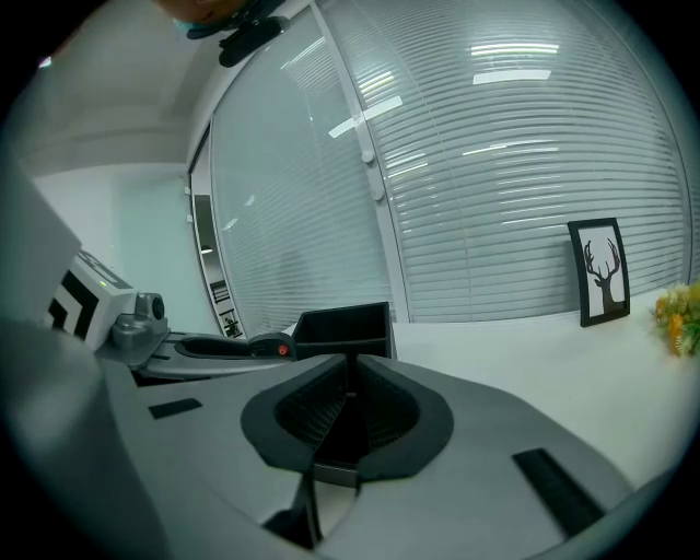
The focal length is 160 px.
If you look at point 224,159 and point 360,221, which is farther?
point 224,159

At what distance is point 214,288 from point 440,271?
234.5cm

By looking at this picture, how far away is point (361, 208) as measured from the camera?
0.43m

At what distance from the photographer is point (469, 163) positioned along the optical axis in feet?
0.89

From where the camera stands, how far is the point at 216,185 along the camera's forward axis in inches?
34.40

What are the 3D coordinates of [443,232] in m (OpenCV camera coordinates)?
(0.210, -0.101, 0.339)

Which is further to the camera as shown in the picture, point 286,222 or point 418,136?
point 286,222

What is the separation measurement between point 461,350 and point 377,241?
0.32m

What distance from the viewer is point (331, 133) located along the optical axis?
40.4 centimetres

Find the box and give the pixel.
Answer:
(345, 327)

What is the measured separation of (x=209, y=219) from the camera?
1701mm

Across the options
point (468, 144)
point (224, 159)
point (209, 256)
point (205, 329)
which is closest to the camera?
point (468, 144)

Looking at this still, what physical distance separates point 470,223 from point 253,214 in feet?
2.75

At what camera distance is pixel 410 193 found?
1.156 ft

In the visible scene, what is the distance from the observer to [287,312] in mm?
718

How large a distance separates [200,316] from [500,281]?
2.48m

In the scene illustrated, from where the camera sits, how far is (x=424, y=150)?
30.7cm

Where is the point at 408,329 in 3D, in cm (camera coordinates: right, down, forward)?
(14.4, 13.1, 38.9)
